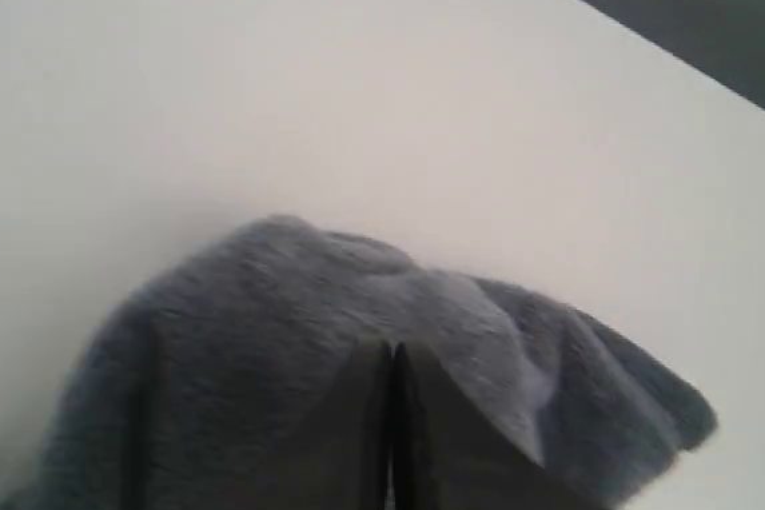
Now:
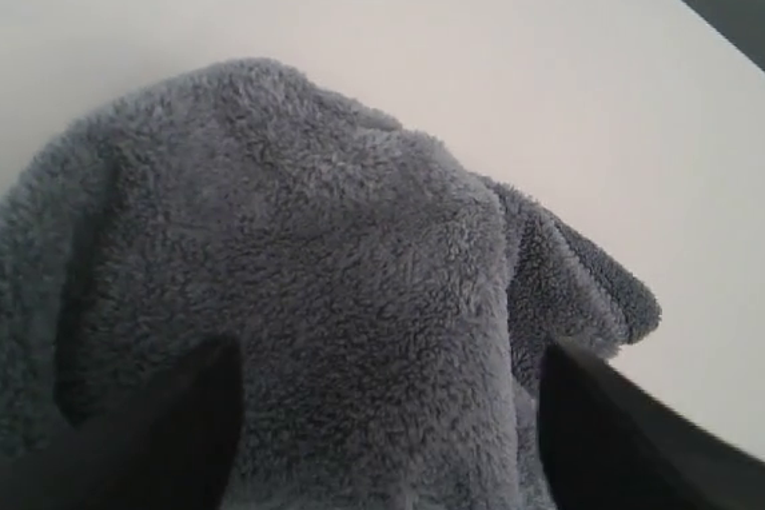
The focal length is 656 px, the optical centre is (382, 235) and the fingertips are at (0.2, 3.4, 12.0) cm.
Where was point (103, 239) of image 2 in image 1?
[150, 412]
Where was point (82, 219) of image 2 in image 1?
[130, 397]
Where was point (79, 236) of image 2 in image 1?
[131, 412]
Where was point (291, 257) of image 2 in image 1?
[321, 410]
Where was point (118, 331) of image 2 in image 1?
[168, 499]
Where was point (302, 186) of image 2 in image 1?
[321, 339]
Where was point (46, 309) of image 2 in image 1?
[109, 485]
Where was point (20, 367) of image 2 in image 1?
out of view
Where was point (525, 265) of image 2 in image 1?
[566, 374]
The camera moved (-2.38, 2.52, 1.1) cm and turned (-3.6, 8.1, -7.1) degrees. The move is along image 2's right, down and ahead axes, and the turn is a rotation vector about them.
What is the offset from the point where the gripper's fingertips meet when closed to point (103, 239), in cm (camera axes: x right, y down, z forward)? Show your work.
Same point in image 1: (150, 412)
Lens distortion: small
With the camera's turn undone = (150, 412) rotated by (3.6, -8.1, 7.1) degrees = (25, 341)
Disparity in y = 341 - 239 = 102 px
Pixels from centre = 341 - 235 = 106 px
Depth = (focal length * move down - pixels from centre * move ahead) / disparity = (656 * 2.52 - 106 * 1.1) / 102 = (1653.12 - 116.6) / 102 = 1536.52 / 102 = 15.1 cm
Right of the camera = (x - centre x) * depth / focal length = (103 - 382) * 15.1 / 656 = -6.4 cm
Down from the camera = (y - centre y) * depth / focal length = (239 - 235) * 15.1 / 656 = 0.1 cm
From the fingertips = (right, down, depth) - fingertips = (-6.4, 0.1, 15.1) - (0.2, 3.4, 12.0) = (-6.6, -3.3, 3.1) cm
Between the fingers? no
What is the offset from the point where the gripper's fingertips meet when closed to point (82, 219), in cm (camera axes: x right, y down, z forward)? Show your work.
Same point in image 1: (130, 397)
Lens distortion: small
With the camera's turn undone = (130, 397) rotated by (3.6, -8.1, 7.1) degrees = (4, 324)
Disparity in y = 324 - 219 = 105 px
Pixels from centre = 324 - 235 = 89 px
Depth = (focal length * move down - pixels from centre * move ahead) / disparity = (656 * 2.52 - 89 * 1.1) / 105 = (1653.12 - 97.9) / 105 = 1555.22 / 105 = 14.8 cm
Right of the camera = (x - centre x) * depth / focal length = (82 - 382) * 14.8 / 656 = -6.8 cm
Down from the camera = (y - centre y) * depth / focal length = (219 - 235) * 14.8 / 656 = -0.4 cm
From the fingertips = (right, down, depth) - fingertips = (-6.8, -0.4, 14.8) - (0.2, 3.4, 12.0) = (-7.0, -3.8, 2.8) cm
Between the fingers? no
